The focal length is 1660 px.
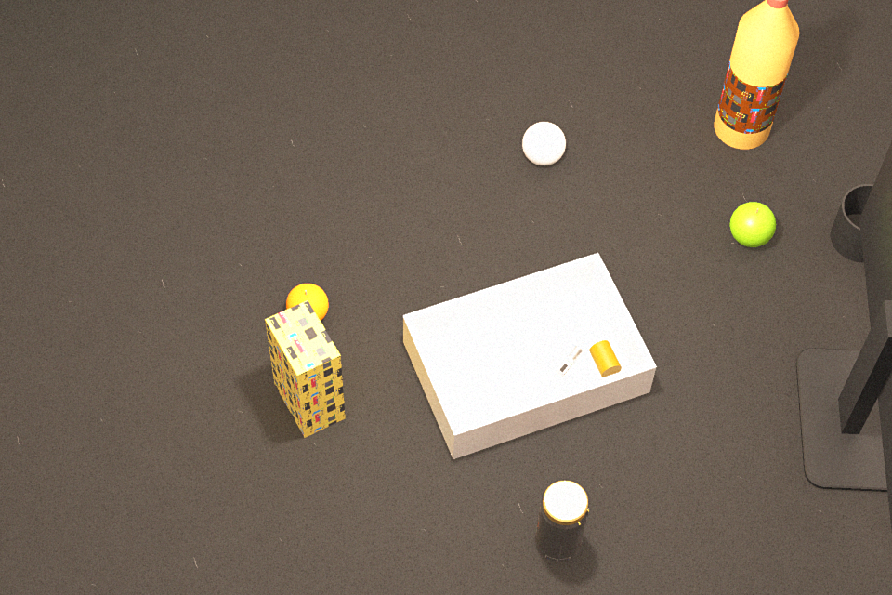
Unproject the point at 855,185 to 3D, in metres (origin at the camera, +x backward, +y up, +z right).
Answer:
(-2.562, 0.172, 0.630)

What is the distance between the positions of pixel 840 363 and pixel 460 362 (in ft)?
1.789

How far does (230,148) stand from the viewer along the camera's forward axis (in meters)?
2.578

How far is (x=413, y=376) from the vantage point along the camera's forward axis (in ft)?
7.792

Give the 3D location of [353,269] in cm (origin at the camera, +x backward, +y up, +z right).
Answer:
(-246.7, 4.2, -13.7)

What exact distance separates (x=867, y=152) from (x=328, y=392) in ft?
3.133

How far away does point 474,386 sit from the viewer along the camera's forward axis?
2.366m

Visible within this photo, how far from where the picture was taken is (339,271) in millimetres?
2465

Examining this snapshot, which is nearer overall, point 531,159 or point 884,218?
point 884,218

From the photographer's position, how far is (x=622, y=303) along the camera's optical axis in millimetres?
2357

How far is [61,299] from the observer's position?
2.431 m

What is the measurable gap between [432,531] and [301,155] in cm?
65.7

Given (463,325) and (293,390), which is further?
(463,325)

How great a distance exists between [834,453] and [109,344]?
1.039m

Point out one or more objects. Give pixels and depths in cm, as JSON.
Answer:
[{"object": "ball", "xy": [544, 143], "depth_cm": 251.8}, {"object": "battery", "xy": [569, 361], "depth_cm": 237.3}]

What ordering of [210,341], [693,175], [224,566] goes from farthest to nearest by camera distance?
[693,175] > [210,341] > [224,566]

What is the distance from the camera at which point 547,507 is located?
212.9cm

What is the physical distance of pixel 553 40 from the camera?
8.862 feet
